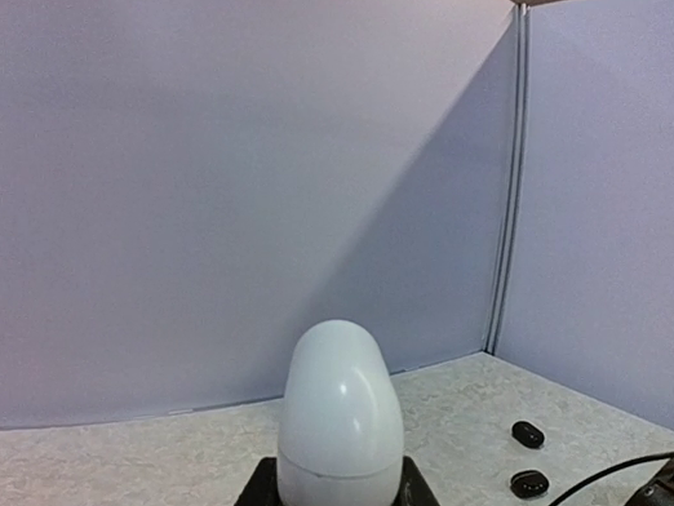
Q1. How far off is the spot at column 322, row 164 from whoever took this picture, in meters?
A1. 0.761 metres

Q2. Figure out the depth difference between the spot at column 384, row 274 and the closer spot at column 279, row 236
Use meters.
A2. 0.140 metres

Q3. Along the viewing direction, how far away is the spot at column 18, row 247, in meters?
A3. 0.514 metres

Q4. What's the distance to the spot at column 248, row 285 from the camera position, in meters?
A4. 0.724 metres

